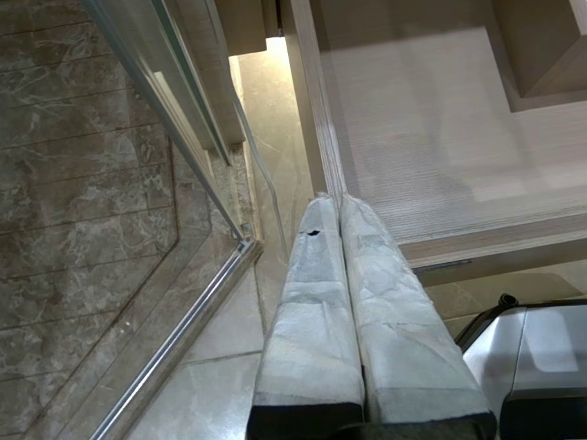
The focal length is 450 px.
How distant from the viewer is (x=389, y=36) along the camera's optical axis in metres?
0.565

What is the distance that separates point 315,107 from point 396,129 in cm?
16.1

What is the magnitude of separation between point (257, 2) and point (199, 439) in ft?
2.033

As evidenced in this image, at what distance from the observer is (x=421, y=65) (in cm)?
55.4

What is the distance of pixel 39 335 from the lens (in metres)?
0.712

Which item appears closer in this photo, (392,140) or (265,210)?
(392,140)

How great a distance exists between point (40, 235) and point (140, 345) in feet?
0.861

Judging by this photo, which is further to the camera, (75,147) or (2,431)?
(75,147)

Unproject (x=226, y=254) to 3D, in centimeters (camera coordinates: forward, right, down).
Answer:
(73.1, -11.1, 5.6)

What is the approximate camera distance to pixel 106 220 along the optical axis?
0.767 meters

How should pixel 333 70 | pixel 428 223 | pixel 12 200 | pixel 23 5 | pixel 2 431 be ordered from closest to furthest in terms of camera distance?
pixel 428 223
pixel 333 70
pixel 2 431
pixel 12 200
pixel 23 5

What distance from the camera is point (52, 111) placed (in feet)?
2.725

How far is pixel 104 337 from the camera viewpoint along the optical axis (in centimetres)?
71.0

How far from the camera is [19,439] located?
672mm

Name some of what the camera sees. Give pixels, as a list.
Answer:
- glass panel [173,101]

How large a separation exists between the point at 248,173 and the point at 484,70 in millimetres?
396

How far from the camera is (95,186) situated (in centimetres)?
78.5

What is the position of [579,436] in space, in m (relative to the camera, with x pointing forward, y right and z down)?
(0.464, 0.300, 0.227)
